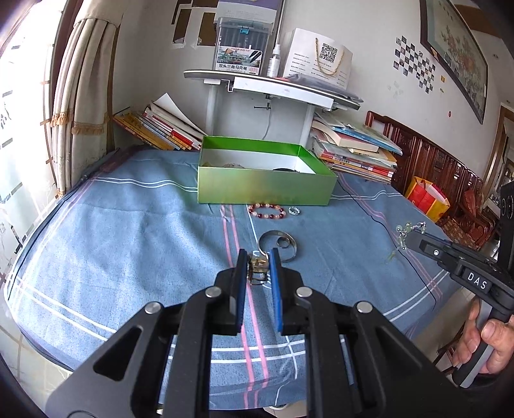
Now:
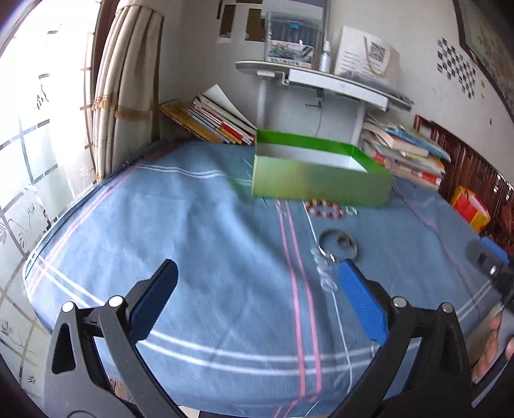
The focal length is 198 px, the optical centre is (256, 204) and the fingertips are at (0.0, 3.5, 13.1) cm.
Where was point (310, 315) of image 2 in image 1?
[251, 311]
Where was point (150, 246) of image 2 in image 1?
[110, 257]
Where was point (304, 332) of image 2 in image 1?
[246, 326]
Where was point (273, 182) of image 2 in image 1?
[217, 190]
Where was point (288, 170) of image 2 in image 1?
[231, 178]
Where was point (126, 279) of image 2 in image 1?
[93, 290]
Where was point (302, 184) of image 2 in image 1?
[245, 189]
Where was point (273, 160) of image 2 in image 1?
[215, 170]
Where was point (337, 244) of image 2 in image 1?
[277, 244]
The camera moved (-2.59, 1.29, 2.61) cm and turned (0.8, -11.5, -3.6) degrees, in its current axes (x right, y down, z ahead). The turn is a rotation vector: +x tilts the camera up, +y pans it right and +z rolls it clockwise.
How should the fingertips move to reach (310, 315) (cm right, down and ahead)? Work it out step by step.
In image 1: (251, 311)
Lens distortion: too large to triangulate
Depth by eye ≈ 16.4 cm
Right of the camera ≈ 5.2 cm
Down from the camera ≈ 10.7 cm
Offset = (right, down, depth) - fingertips = (5.2, 10.7, 16.4) - (0.0, 3.5, 13.1) = (5.2, 7.2, 3.3) cm
Would closing now pinch that exact spot? no
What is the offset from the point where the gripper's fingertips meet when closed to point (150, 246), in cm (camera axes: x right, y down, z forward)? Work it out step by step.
In image 1: (110, 257)
Lens distortion: too large to triangulate
Depth by eye ≈ 21.5 cm
Right of the camera ≈ -13.2 cm
Down from the camera ≈ 5.2 cm
Offset = (right, down, depth) - fingertips = (-13.2, 5.2, 21.5) - (0.0, 3.5, 13.1) = (-13.2, 1.7, 8.4) cm
Would closing now pinch that exact spot? no
